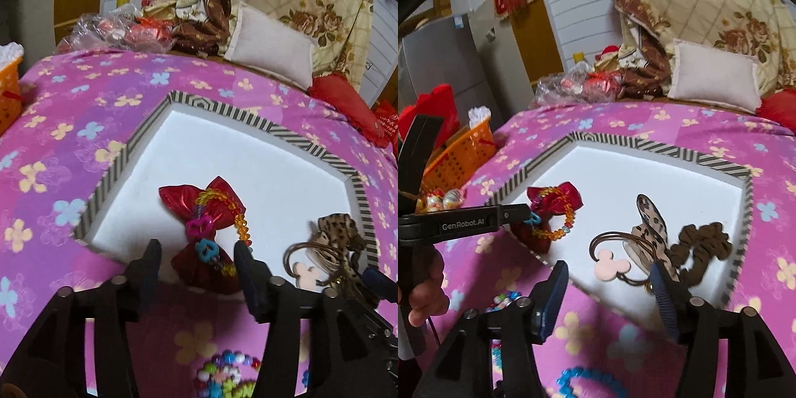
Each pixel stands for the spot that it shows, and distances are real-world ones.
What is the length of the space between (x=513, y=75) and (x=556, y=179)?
1.43 meters

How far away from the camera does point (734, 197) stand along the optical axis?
205 millimetres

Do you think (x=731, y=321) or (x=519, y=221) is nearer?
(x=731, y=321)

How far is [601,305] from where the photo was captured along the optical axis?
15.6cm

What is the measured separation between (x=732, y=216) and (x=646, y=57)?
82.1 cm

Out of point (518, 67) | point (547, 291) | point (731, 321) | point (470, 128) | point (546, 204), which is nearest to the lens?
point (731, 321)

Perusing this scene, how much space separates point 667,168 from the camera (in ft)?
0.89

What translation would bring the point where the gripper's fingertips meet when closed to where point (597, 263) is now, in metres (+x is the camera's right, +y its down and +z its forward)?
(-0.007, 0.015, 0.058)

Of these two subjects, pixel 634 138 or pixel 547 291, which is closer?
pixel 547 291

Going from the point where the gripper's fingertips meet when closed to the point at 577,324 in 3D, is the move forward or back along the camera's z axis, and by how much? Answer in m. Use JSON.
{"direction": "forward", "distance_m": 0.022}

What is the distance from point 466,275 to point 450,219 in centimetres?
17.8

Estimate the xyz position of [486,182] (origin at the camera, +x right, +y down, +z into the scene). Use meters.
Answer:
(-0.249, -0.043, 0.372)

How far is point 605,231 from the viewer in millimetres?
217

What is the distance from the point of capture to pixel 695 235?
0.514ft

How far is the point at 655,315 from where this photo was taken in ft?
0.45

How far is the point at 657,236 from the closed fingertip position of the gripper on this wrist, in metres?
0.06

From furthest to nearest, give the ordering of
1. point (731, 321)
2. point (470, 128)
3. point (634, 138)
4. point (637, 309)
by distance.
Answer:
point (470, 128)
point (634, 138)
point (637, 309)
point (731, 321)

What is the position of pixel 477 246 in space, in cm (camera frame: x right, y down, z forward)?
(-19.3, 7.1, 25.3)

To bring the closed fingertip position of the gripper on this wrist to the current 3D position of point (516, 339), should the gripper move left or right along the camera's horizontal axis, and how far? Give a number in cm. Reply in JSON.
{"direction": "left", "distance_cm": 3.8}

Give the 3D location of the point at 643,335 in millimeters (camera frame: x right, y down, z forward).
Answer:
(39, 116, 126)

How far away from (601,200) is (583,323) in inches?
6.22

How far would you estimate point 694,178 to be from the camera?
0.24 meters

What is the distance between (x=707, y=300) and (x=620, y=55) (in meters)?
0.99

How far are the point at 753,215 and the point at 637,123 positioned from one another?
1.119 ft

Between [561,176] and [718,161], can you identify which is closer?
[718,161]

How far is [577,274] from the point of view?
186 mm

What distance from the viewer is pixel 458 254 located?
251mm
